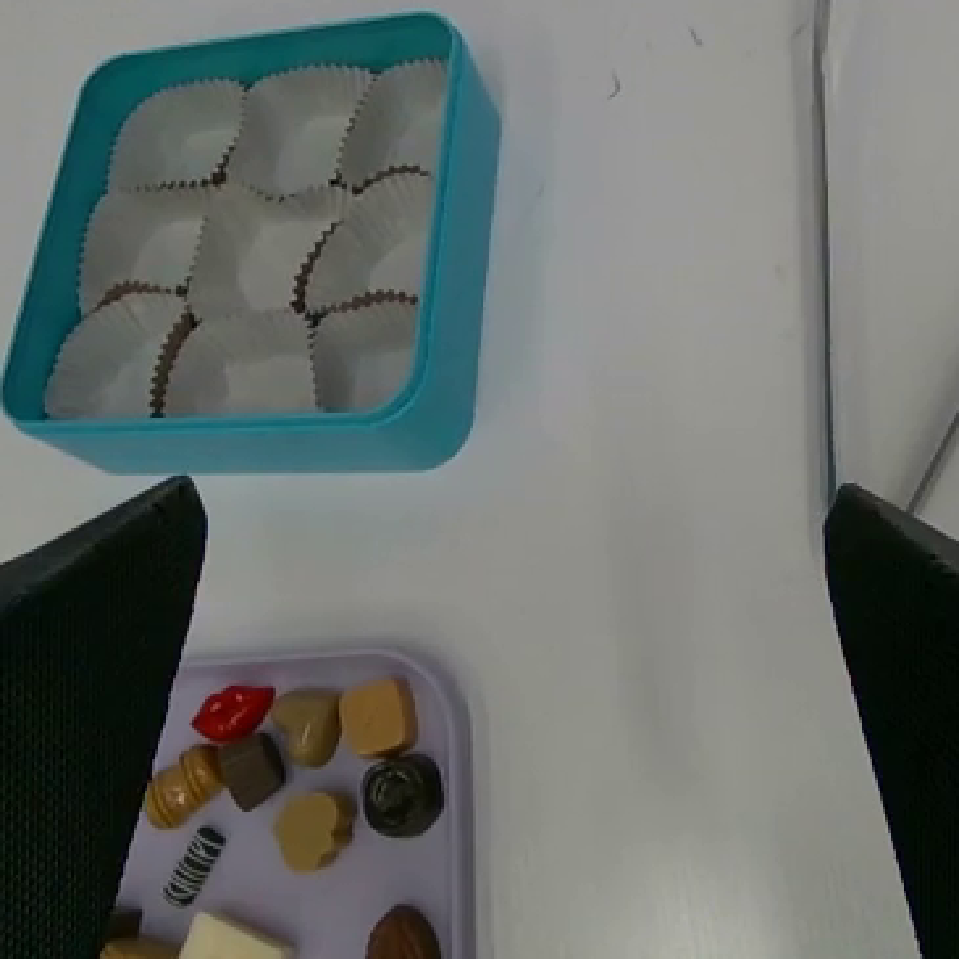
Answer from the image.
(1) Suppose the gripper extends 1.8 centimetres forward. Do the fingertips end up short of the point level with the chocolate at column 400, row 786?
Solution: Yes
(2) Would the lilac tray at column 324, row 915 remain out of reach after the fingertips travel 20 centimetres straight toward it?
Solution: Yes
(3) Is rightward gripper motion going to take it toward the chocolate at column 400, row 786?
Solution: No
